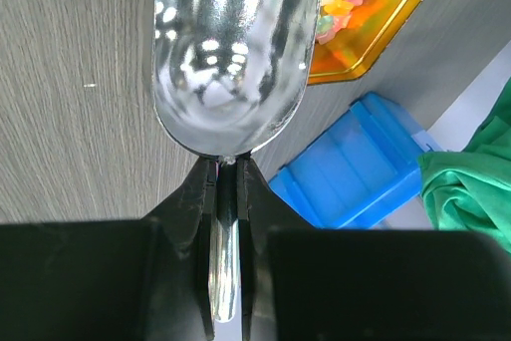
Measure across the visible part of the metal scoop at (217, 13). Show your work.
Actual size ≈ 5.2 cm
Endpoints: (155, 10), (316, 18)
Size in the image = sqrt((316 - 155)^2 + (18 - 10)^2) = 161 px
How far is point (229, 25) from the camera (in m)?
0.120
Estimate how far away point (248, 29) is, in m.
0.121
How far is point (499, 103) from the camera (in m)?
0.388
